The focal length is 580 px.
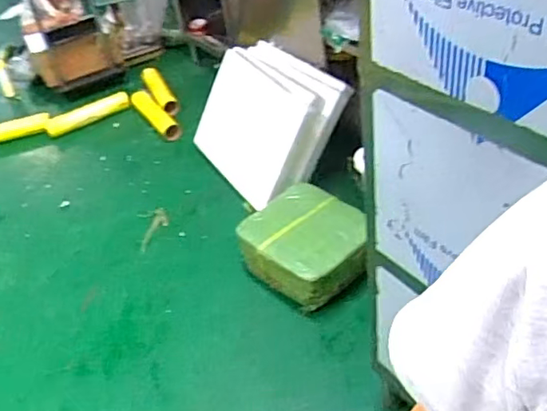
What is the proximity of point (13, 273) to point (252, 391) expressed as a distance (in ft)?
3.611

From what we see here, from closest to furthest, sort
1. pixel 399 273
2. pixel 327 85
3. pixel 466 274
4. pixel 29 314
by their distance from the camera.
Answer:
pixel 466 274
pixel 399 273
pixel 29 314
pixel 327 85

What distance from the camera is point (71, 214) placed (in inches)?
97.49

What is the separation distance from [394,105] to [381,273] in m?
0.427

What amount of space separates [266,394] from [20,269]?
1.140 metres

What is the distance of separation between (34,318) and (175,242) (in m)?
0.562

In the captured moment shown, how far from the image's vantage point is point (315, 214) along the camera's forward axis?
2.001 metres

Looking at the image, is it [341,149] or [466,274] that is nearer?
[466,274]

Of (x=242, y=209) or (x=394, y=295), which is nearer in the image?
(x=394, y=295)

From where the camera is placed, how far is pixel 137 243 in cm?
223.7

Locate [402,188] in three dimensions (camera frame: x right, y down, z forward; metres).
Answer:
(0.231, -0.031, 1.028)

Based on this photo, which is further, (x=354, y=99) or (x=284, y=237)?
(x=354, y=99)

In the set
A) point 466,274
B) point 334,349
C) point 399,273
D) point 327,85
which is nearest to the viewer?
point 466,274

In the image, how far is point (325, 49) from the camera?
2.433 meters

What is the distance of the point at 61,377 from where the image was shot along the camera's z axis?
1.772 meters

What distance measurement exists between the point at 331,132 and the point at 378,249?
104.4 centimetres

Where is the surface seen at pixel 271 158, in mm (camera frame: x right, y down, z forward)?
(-10, -195, 2402)

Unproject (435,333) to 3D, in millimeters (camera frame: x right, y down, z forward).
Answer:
(90, 71, 320)

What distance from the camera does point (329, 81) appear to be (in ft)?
7.500

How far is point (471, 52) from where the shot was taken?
29.40 inches

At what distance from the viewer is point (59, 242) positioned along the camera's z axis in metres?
2.333

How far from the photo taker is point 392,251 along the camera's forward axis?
3.745ft

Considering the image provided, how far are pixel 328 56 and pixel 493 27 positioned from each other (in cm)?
177.9
